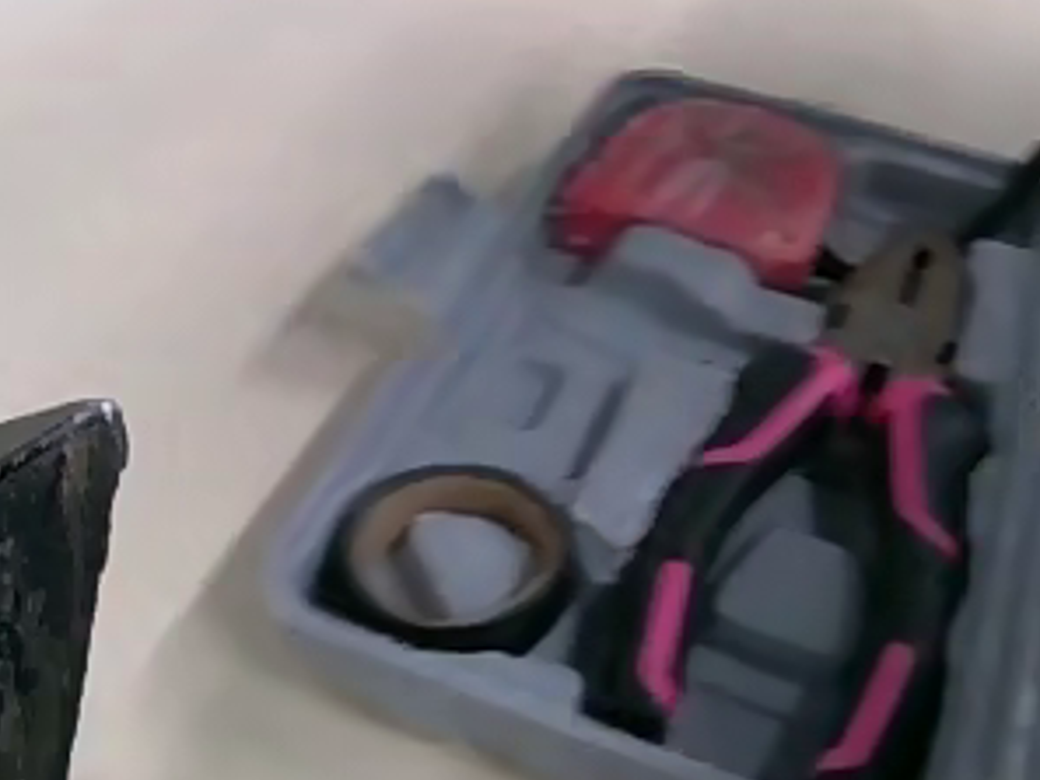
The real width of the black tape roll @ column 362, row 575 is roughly 0.040 m.
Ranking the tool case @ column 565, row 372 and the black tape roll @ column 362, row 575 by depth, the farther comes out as the tool case.
